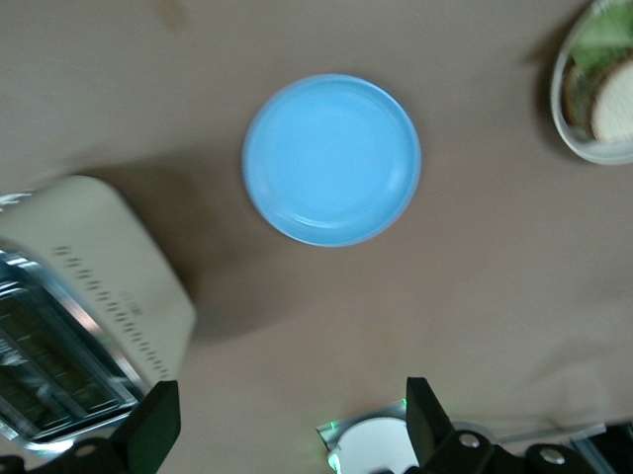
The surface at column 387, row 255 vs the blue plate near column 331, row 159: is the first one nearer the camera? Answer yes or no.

no

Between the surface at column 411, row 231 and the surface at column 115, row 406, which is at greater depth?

the surface at column 411, row 231

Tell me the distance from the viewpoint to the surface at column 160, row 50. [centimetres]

39 cm

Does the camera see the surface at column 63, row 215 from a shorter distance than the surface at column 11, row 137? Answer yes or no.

yes

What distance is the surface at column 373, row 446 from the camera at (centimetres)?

63 cm

